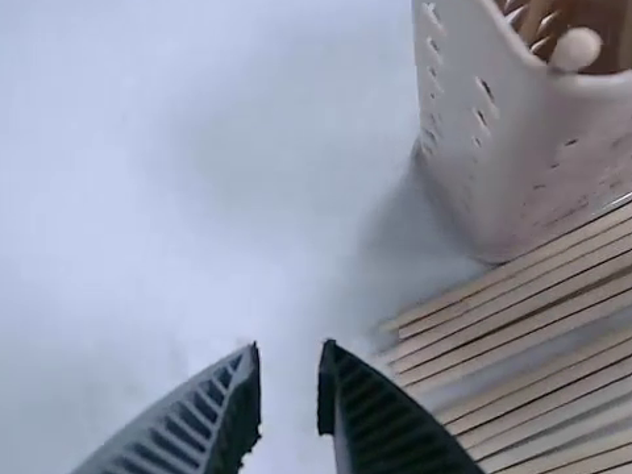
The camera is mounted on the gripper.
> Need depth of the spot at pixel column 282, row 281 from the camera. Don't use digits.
Ten inches.
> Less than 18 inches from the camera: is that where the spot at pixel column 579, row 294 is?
Yes.
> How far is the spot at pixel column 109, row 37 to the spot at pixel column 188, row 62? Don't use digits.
Two inches.
